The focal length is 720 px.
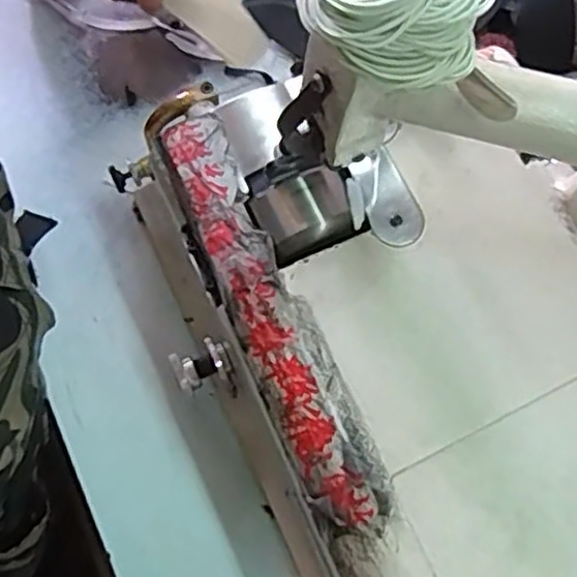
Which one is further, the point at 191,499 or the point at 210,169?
the point at 191,499

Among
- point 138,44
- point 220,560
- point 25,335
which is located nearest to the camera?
point 25,335

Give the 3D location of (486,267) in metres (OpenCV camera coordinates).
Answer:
(0.123, -0.014, 0.455)

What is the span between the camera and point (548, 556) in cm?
41.8

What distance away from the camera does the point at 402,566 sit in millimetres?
408

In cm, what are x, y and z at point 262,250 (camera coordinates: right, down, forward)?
(-1.7, -2.4, 44.7)

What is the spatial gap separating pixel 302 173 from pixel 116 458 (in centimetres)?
25.6

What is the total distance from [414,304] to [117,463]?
0.843 ft

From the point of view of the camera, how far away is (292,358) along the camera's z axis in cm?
43.2

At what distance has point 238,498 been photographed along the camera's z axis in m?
0.547

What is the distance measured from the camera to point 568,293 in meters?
0.457

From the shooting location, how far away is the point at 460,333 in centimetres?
44.1

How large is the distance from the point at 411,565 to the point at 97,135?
1.349ft

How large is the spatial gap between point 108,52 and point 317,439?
0.403m

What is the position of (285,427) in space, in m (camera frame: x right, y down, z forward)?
(-0.002, 0.081, 0.437)

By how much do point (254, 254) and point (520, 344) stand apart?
0.169m

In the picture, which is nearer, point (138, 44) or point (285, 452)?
point (285, 452)

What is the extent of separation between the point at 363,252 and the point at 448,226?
0.058m

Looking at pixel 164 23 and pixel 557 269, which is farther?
pixel 164 23

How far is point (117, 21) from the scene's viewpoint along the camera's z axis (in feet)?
2.092

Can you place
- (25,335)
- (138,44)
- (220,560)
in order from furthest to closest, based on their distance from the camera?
(138,44)
(220,560)
(25,335)

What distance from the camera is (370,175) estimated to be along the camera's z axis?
46.6 cm

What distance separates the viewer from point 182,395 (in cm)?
56.2
